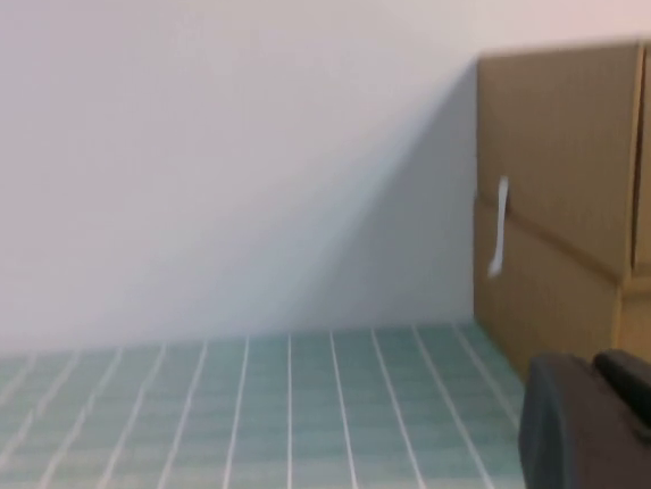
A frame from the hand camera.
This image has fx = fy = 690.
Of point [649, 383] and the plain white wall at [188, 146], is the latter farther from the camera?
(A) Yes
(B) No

A

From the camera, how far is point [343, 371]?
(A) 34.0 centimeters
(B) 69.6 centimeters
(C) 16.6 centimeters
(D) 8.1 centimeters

B

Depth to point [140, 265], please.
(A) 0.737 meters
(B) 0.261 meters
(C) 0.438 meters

A

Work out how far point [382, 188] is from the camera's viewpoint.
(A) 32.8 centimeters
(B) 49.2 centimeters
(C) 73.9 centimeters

C

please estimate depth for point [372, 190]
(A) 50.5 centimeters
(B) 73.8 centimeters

B

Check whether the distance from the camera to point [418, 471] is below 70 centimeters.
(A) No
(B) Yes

B

